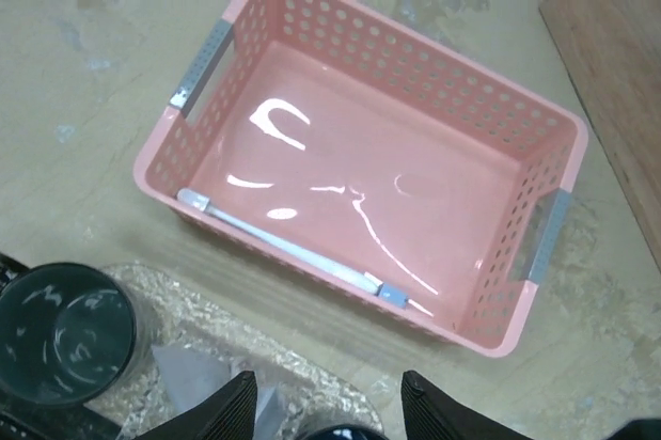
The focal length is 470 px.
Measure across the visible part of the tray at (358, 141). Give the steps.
Actual span: about 29.6 cm
Edges: (188, 72), (552, 244)
Span in pixels = sqrt((552 - 188)^2 + (244 - 72)^2) = 403 px
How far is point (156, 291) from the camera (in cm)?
38.3
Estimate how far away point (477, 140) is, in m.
0.444
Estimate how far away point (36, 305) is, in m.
0.317
